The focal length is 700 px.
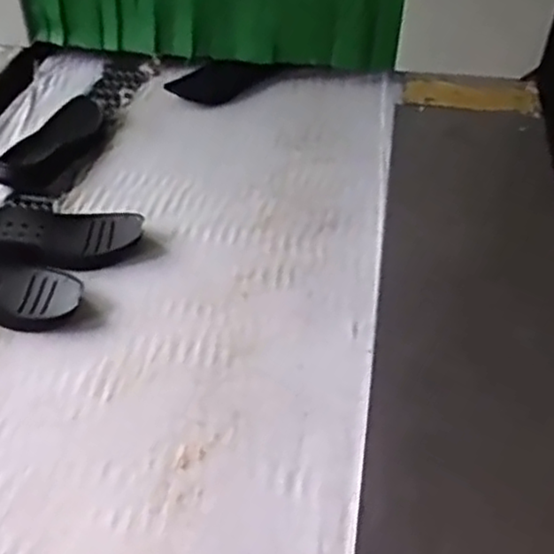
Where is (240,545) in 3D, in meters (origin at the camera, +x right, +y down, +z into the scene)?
(-0.040, 0.293, 0.755)

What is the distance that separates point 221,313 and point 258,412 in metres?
0.174

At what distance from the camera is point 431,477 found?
820mm

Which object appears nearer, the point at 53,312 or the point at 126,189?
the point at 53,312

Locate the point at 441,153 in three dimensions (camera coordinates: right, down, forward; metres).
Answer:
(0.293, -0.221, 1.311)

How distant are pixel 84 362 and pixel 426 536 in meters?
0.475

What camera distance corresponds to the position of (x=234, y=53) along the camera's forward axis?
1454 mm

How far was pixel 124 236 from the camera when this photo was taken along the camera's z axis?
108.0cm

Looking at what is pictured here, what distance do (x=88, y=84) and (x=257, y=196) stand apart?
0.499 m

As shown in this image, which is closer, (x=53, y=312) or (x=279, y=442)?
(x=279, y=442)

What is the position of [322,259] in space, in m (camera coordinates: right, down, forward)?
(0.068, -0.026, 1.089)

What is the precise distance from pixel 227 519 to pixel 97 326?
0.340 meters

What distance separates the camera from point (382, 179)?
120.9 cm

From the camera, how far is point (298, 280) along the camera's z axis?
1.051 m

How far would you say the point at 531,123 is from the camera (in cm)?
132.2

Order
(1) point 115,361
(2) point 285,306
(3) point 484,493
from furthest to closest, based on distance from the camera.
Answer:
(2) point 285,306
(1) point 115,361
(3) point 484,493

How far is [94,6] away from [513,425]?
1.116 m

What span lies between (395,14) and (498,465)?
0.890 m

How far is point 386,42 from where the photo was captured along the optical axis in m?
1.408

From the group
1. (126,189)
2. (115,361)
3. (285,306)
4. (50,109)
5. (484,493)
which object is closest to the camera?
(484,493)

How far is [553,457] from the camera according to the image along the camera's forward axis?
845 millimetres

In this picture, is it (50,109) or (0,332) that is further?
(50,109)

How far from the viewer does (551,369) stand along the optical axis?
0.906 metres
